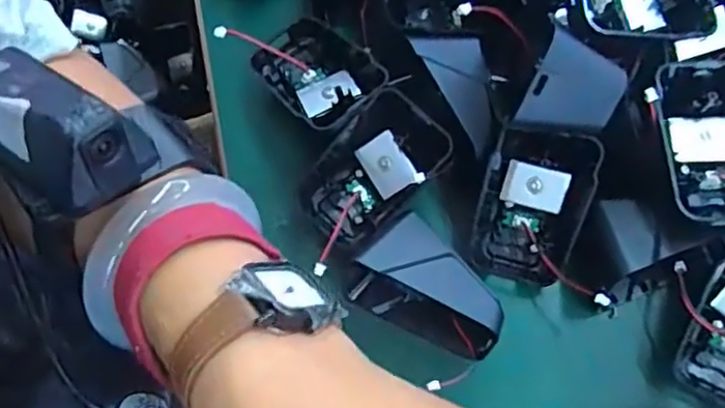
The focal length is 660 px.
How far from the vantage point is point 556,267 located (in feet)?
0.958

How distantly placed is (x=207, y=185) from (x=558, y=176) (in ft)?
0.519

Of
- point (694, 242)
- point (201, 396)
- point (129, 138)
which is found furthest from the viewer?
point (694, 242)

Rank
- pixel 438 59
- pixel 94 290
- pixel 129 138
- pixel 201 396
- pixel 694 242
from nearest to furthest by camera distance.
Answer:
pixel 201 396
pixel 129 138
pixel 94 290
pixel 694 242
pixel 438 59

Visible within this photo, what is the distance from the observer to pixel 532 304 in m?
0.315

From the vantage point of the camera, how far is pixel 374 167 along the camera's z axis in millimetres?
308

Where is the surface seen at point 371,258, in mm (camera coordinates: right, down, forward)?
(4, 22, 270)

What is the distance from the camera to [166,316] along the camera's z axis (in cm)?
18.9

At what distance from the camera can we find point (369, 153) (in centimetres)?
31.0

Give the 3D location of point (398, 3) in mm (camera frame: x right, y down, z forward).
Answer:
(18, -102, 338)

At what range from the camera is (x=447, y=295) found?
0.881ft

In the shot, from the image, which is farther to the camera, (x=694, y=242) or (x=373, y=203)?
(x=373, y=203)

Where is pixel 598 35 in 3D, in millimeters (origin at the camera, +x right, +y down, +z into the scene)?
(96, -68, 269)

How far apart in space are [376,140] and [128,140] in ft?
0.458

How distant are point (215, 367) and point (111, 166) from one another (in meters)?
0.067

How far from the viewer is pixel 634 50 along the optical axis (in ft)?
0.905

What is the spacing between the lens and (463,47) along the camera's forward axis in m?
0.309

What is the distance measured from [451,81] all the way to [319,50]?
0.251ft

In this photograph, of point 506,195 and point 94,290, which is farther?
point 506,195

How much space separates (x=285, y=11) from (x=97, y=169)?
0.641 ft

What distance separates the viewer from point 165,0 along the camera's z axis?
1.694 feet

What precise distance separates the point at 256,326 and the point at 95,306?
0.069 metres

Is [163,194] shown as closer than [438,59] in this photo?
Yes
